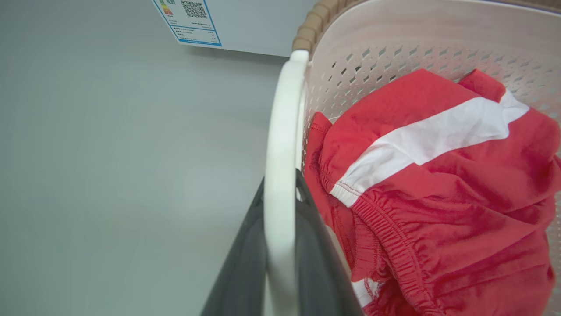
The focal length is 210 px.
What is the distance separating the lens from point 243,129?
0.347 m

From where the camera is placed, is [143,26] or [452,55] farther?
[143,26]

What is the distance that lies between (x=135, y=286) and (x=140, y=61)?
0.349 metres

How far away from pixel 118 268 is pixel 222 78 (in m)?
0.329

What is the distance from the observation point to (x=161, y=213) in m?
0.318

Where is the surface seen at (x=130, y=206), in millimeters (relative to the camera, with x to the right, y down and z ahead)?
(-225, 58, 316)

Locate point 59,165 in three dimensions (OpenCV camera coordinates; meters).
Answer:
(-0.341, -0.005, 0.313)

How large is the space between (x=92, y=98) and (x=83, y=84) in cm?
3.0

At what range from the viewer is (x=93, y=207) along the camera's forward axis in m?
0.310

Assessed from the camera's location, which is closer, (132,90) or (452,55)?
(452,55)

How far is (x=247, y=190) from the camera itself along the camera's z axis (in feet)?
1.105

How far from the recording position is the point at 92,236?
0.304 metres

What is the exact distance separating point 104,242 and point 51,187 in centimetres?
12.2

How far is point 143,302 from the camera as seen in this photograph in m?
0.296

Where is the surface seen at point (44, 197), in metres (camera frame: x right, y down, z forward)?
(-0.358, 0.044, 0.305)

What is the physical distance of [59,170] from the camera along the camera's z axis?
31.2 cm

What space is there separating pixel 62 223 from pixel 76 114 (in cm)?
16.8

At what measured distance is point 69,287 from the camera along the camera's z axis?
0.951 feet

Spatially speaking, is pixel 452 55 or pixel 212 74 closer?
pixel 452 55

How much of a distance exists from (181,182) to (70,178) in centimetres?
16.9

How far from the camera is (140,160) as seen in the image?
0.326 metres
